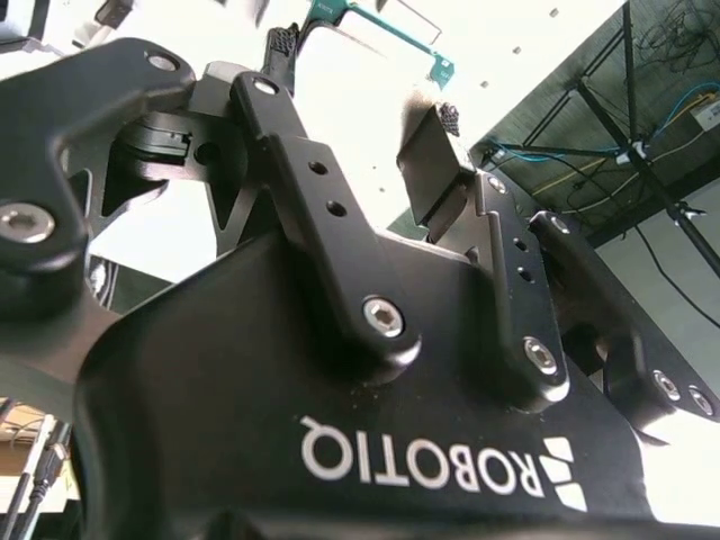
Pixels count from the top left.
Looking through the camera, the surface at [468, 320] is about 9.1 cm away.
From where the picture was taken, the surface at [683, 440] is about 9.5 cm away.
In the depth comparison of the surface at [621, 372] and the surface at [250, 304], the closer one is the surface at [250, 304].
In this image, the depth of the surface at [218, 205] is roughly 12.2 cm.
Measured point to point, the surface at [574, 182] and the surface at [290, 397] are 177.7 cm apart.
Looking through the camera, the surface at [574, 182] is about 161.6 cm away.
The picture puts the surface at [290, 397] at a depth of 6.5 cm.
